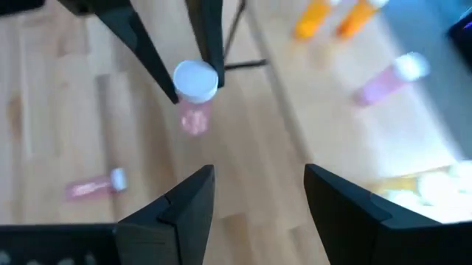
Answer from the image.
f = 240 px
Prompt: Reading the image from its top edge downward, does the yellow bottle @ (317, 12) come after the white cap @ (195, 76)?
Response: no

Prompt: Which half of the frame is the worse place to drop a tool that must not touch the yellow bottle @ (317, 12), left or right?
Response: right

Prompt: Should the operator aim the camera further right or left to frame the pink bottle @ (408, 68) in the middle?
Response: right

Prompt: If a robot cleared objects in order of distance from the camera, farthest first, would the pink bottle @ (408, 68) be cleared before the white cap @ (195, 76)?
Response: yes

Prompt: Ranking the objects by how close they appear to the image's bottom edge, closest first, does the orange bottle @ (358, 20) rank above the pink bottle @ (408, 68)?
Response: no

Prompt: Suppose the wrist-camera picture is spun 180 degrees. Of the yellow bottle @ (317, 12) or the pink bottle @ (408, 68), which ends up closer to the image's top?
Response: the pink bottle

